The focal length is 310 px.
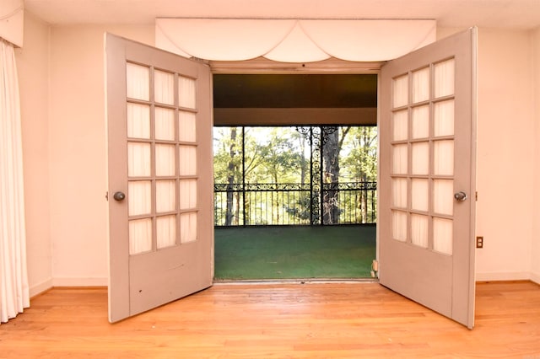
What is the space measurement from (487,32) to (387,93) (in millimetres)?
1176

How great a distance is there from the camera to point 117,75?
2.22 m

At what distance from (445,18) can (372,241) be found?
10.2 ft

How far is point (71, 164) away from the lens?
113 inches

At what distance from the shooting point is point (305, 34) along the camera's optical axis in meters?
2.69

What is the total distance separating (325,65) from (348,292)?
2056 mm

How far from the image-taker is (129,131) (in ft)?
7.62

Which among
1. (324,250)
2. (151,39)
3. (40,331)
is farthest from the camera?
(324,250)

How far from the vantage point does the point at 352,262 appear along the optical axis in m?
3.63

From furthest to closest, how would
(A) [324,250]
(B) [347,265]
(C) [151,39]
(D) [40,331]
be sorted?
(A) [324,250] → (B) [347,265] → (C) [151,39] → (D) [40,331]

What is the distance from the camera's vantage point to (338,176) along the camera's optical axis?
22.8 ft

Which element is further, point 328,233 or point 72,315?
point 328,233

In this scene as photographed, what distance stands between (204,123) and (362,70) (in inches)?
60.0

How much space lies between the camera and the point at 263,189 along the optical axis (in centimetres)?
682

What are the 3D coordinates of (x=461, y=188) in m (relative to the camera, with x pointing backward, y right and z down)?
(-2.19, 1.35, 0.06)

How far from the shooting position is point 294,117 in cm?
640

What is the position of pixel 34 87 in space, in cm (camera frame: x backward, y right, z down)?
(-267, -202, -79)

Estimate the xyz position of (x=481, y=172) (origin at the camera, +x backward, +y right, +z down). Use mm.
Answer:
(-2945, 1998, -68)

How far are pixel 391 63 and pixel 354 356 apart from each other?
2321 millimetres

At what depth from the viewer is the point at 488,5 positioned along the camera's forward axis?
99.6 inches

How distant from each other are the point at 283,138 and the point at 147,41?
182 inches

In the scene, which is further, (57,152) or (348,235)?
(348,235)
